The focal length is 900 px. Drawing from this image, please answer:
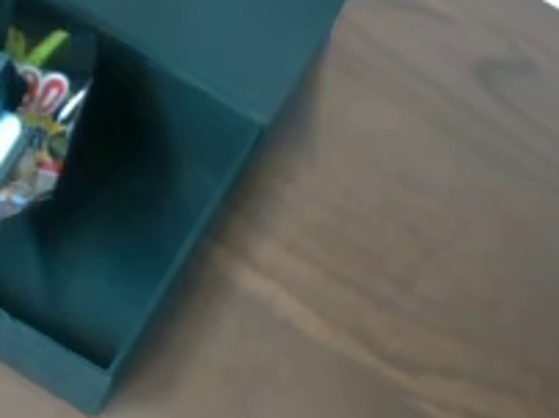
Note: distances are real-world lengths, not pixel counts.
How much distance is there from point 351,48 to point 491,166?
129 mm

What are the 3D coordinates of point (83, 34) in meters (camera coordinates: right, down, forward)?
(-0.110, -0.098, 0.504)

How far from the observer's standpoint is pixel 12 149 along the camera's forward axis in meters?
0.359

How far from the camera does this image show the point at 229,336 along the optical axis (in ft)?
1.794

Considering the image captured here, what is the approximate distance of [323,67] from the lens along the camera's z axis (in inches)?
26.04

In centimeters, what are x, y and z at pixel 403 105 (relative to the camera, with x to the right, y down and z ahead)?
(8.2, -7.0, 66.8)

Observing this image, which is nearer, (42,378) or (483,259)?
(42,378)

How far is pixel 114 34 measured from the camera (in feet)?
1.724

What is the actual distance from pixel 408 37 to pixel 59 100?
358 mm

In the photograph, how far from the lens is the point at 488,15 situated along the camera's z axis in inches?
28.78

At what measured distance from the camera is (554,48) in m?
0.735

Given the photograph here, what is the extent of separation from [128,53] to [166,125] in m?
0.052

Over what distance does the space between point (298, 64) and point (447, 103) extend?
14.1cm

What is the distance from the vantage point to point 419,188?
641 mm

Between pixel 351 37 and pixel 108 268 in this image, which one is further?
pixel 351 37

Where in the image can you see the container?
[180, 240]

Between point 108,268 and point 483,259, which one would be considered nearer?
point 108,268

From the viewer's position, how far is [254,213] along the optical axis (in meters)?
0.591
